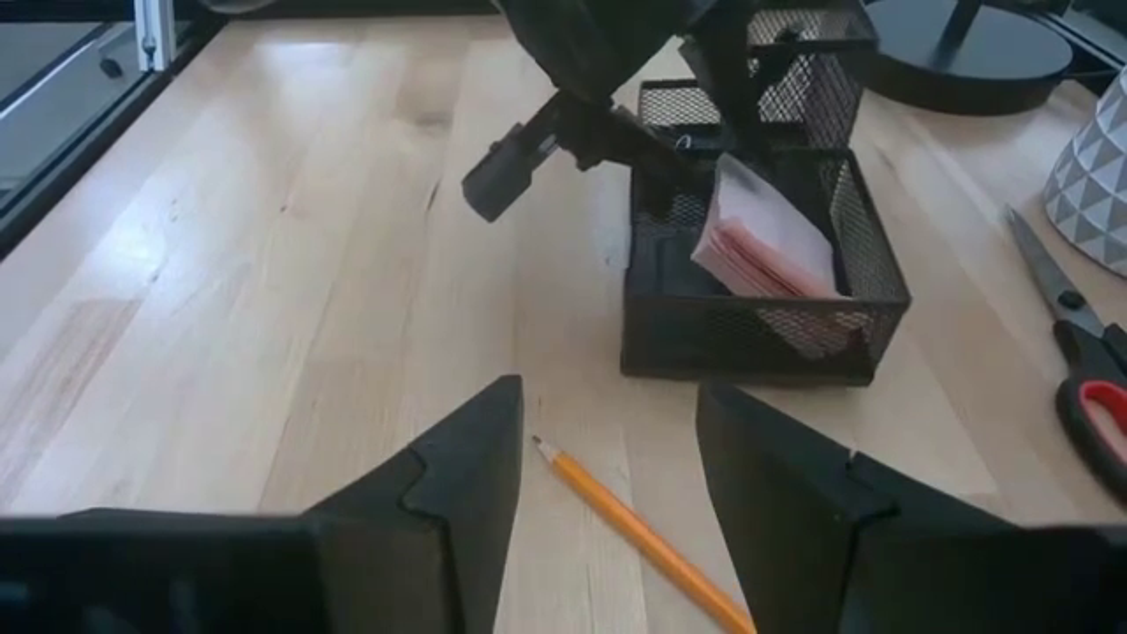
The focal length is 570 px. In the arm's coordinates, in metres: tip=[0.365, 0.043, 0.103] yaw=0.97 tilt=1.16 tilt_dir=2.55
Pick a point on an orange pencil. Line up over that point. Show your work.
Orange pencil: at (634, 529)
Going straight down, the gripper lands at: (599, 616)
Gap right in the image ≈ 0.014 m
Gap up in the image ≈ 0.026 m
Image right, in the arm's axes = (cos(yaw), sin(yaw)) = (cos(0.97), sin(0.97)) = (0.565, 0.825)
Image up, in the arm's axes = (-sin(yaw), cos(yaw)) = (-0.825, 0.565)
Move = gap right · image right + gap up · image up = 0.014 · (0.565, 0.825) + 0.026 · (-0.825, 0.565) = (-0.014, 0.026) m
New position = tip + move = (0.365, 0.043) + (-0.014, 0.026) = (0.351, 0.069) m
Distance to move = √((-0.014)² + 0.026²) = 0.030 m
Already lined up (within 0.02 m)? 0.030 ≥ 0.02, so no
